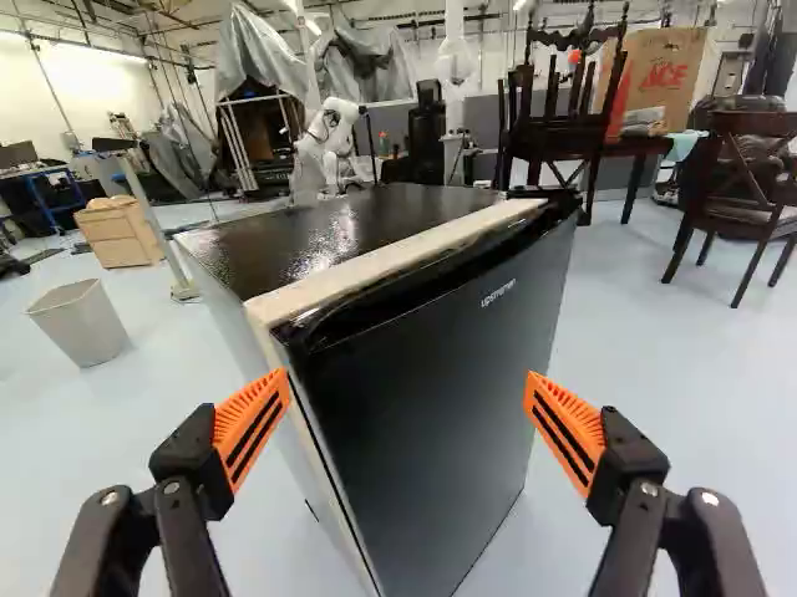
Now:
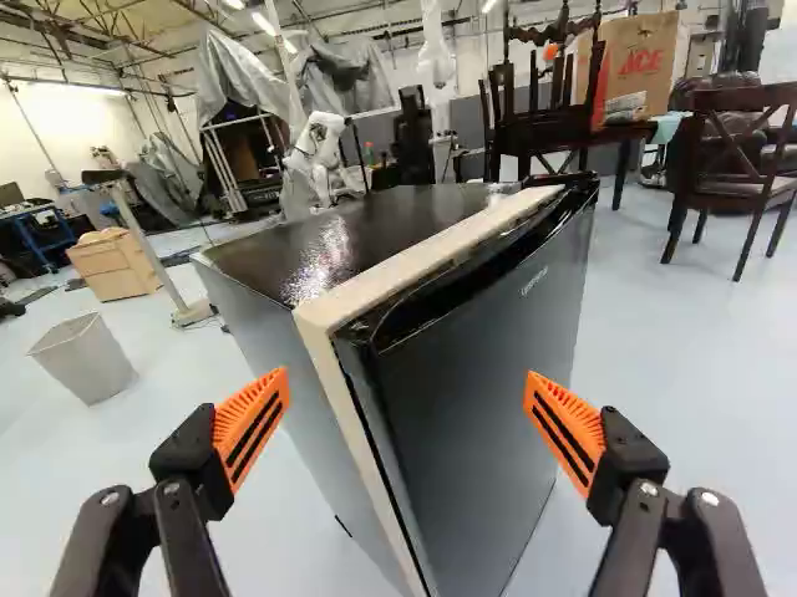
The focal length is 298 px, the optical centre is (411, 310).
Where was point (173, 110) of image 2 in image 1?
[193, 82]
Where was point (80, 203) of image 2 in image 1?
[93, 167]
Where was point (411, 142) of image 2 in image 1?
[425, 136]
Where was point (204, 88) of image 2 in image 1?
[225, 63]
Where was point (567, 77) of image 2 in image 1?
[586, 85]
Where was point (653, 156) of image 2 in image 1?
[668, 172]
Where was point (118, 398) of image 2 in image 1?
[111, 365]
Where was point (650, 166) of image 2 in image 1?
[665, 182]
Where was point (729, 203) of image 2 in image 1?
[736, 228]
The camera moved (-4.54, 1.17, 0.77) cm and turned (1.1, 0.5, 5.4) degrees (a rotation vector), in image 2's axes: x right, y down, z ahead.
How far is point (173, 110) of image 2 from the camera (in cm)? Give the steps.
Match in image 1: (193, 82)
Lens distortion: small
Corrected for the turn = (193, 82) rotated by (-1.1, -0.5, -5.4) degrees = (172, 111)
Shift in x = 172 - 173 = -1 px, too small to triangulate
Depth by eye: about 600.4 cm
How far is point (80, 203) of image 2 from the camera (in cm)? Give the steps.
Match in image 1: (93, 167)
Lens distortion: too large to triangulate
Depth by eye: about 484.9 cm
